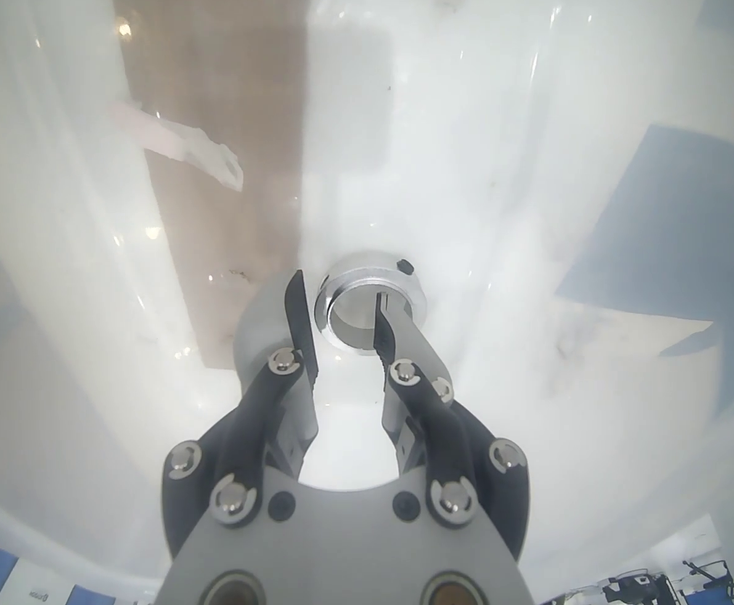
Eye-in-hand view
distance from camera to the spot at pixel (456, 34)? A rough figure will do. approx. 9 centimetres
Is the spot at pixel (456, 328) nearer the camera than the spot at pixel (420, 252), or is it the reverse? the spot at pixel (420, 252)
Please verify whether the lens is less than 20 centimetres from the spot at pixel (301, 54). yes
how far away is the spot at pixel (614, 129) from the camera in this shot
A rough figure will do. approx. 11 centimetres
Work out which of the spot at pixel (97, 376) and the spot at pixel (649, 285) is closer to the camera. the spot at pixel (649, 285)
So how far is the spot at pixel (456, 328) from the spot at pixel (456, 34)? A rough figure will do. approx. 13 centimetres
